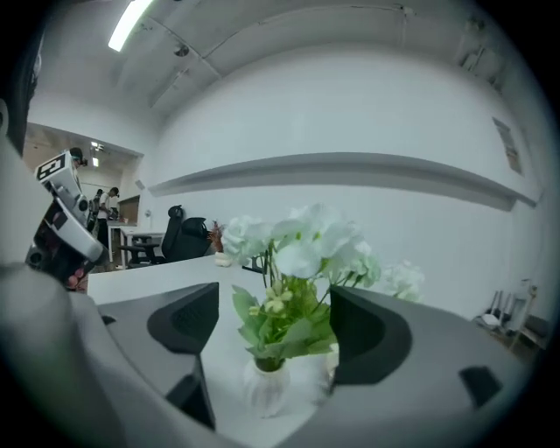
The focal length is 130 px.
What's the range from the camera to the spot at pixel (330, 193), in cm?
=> Close to 83.0 cm.
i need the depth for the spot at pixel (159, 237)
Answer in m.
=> Roughly 1.558 m.
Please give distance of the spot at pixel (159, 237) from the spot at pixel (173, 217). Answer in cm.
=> About 51.4 cm.
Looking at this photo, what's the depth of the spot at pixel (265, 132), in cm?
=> Its depth is about 87.6 cm.
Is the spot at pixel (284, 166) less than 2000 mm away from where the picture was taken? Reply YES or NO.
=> YES
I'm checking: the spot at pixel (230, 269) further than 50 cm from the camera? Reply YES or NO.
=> YES
